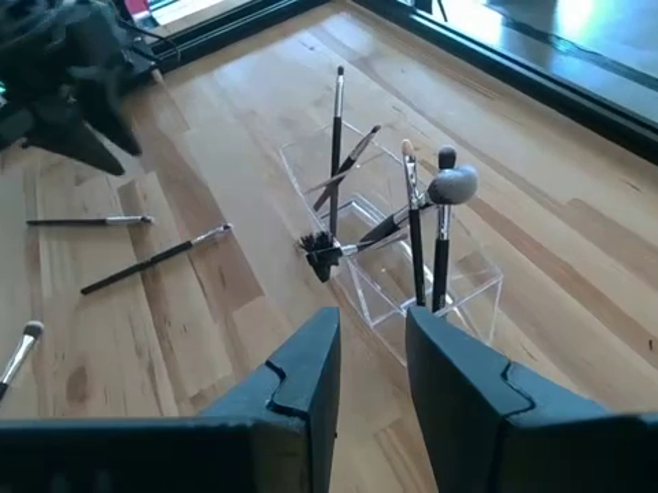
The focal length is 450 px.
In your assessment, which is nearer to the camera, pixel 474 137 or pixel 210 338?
pixel 210 338

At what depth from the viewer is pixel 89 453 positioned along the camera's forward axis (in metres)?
0.04

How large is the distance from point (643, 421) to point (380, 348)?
0.27m

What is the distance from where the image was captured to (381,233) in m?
0.31

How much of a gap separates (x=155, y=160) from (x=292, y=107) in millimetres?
167

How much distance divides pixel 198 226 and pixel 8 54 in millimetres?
189

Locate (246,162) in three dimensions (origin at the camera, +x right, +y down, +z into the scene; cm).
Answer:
(-8.7, -8.8, 47.0)

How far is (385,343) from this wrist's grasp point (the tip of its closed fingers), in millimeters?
203

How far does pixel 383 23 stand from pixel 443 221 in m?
0.46

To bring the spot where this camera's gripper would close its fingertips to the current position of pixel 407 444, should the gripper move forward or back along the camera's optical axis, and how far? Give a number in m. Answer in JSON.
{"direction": "forward", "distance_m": 0.151}

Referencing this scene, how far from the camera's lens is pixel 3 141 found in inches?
12.70

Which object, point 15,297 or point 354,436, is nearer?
point 354,436

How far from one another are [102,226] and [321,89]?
0.943ft

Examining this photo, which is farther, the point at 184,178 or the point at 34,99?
the point at 184,178

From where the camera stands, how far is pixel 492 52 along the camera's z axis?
484 mm

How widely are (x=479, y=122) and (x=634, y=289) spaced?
8.44 inches

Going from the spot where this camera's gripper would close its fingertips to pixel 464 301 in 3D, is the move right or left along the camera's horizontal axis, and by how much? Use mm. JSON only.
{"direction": "right", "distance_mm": 80}

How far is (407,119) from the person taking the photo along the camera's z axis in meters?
0.46

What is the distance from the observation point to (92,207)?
0.47 meters

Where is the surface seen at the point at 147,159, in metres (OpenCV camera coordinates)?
(-0.207, -0.100, 0.512)

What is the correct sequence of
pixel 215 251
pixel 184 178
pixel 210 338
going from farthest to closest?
1. pixel 184 178
2. pixel 215 251
3. pixel 210 338

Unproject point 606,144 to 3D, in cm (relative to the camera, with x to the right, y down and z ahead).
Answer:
(24.0, -8.8, 37.9)

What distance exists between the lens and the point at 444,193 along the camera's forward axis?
0.23 metres

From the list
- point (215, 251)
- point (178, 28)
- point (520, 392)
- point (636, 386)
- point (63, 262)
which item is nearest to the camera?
point (520, 392)

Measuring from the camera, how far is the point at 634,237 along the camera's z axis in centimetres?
31.4

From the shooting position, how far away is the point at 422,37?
0.56m

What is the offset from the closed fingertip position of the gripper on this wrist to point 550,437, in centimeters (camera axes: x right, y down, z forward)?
(1.2, 0.3, -6.1)
